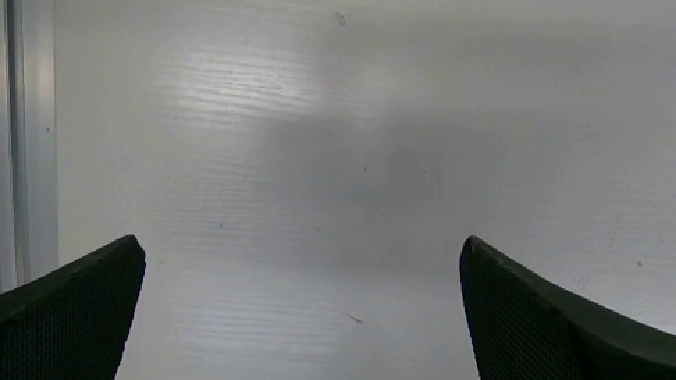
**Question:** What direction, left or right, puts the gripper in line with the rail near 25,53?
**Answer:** I'm going with left.

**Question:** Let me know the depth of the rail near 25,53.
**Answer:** Roughly 0.299 m from the viewpoint.

